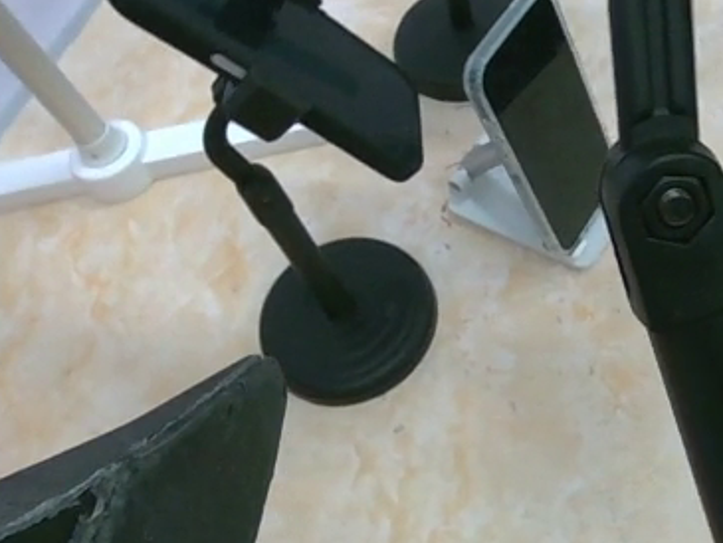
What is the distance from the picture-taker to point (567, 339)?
0.499 meters

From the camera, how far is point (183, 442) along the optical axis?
0.114 meters

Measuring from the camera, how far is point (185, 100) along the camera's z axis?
0.704 meters

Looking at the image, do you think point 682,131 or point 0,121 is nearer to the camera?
point 682,131

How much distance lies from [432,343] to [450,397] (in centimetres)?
3.8

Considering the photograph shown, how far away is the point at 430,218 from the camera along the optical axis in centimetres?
57.4

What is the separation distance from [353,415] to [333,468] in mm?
33

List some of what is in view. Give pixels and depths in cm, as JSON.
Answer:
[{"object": "low white stand", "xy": [498, 209], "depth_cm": 55.0}]

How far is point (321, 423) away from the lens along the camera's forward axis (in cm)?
52.2

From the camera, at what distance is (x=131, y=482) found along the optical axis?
0.100 m

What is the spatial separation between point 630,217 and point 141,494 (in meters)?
0.074

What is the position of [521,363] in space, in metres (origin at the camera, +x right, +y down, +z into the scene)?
(0.096, 0.055, 0.500)

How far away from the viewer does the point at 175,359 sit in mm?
578

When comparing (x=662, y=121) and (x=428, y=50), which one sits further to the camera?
(x=428, y=50)

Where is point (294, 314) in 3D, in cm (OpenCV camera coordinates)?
(-3.9, 2.6, 54.9)

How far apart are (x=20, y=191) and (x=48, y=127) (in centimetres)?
7.7

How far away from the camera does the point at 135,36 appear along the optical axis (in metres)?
0.762

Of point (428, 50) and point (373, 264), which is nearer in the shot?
point (373, 264)
